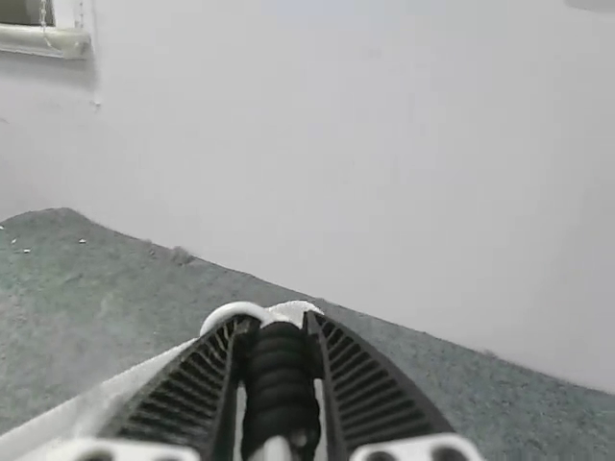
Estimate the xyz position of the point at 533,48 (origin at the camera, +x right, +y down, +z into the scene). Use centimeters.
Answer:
(19.6, -16.5, 39.3)

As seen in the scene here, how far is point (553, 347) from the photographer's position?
0.51 metres

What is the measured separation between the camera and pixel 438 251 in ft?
1.69

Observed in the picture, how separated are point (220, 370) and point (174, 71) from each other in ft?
1.73

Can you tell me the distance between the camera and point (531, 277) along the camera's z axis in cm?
48.5

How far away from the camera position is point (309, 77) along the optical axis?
1.597ft

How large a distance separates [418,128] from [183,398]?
0.42 m

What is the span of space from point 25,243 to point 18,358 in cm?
27.1

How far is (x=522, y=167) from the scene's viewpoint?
1.444ft

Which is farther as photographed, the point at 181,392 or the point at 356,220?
the point at 356,220

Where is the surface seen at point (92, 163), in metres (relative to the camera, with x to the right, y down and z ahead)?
(-0.348, -0.105, 0.677)

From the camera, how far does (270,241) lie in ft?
2.00

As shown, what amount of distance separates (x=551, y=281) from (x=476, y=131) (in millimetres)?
188

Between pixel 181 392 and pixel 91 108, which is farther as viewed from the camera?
pixel 91 108

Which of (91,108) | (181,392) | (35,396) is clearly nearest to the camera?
(181,392)

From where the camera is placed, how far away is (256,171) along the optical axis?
568 millimetres

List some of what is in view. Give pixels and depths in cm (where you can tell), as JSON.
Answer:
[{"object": "pouch", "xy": [241, 311]}, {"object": "worktop", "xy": [78, 279], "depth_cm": 60.3}, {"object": "pale wall", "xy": [384, 144], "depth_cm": 48.6}]

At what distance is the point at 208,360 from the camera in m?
0.11
